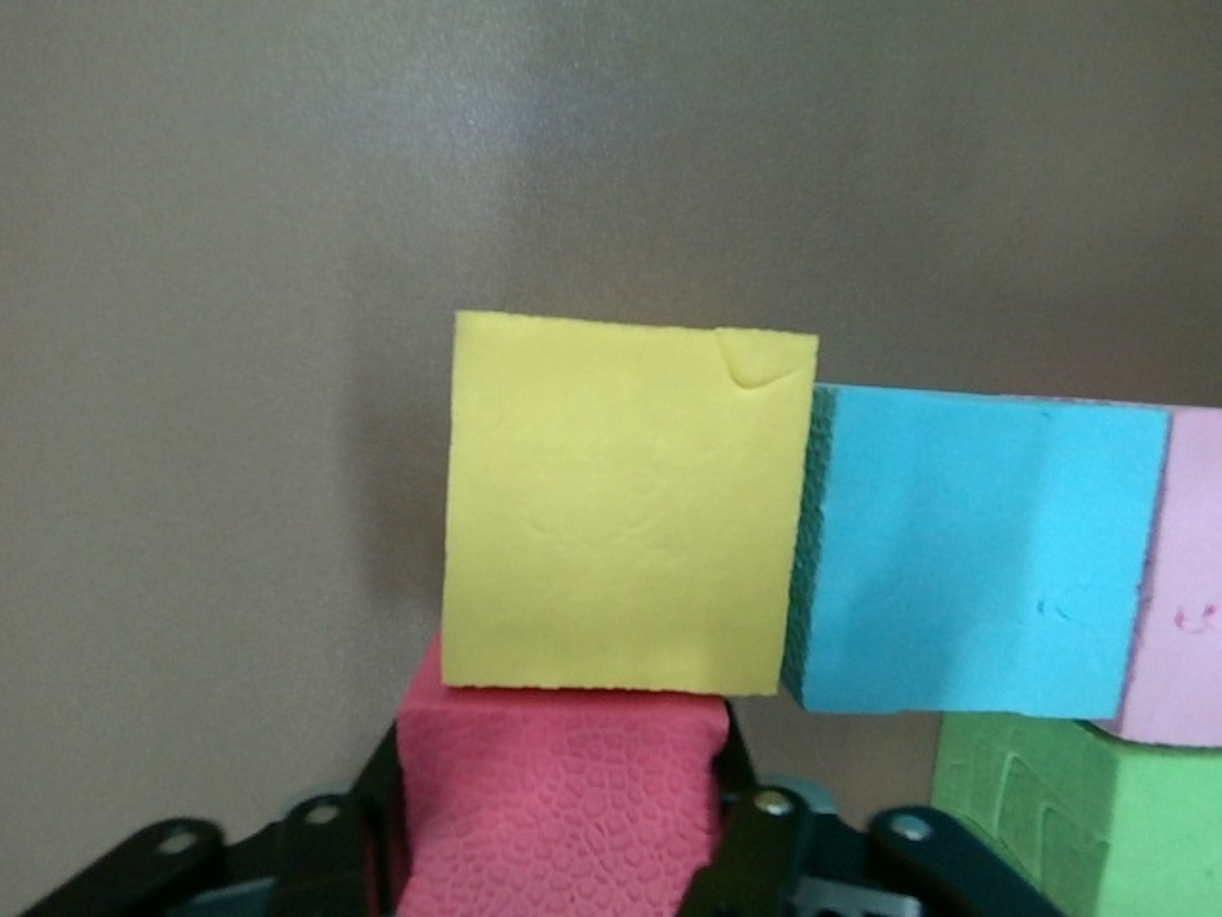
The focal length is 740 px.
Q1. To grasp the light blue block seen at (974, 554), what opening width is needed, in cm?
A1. 6.2 cm

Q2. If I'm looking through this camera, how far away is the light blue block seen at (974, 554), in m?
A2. 0.127 m

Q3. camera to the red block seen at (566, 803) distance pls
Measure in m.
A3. 0.132 m

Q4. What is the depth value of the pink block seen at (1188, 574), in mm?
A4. 131 mm

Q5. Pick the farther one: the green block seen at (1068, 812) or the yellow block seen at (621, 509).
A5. the green block

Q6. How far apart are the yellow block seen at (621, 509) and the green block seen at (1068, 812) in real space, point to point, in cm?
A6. 11.2 cm

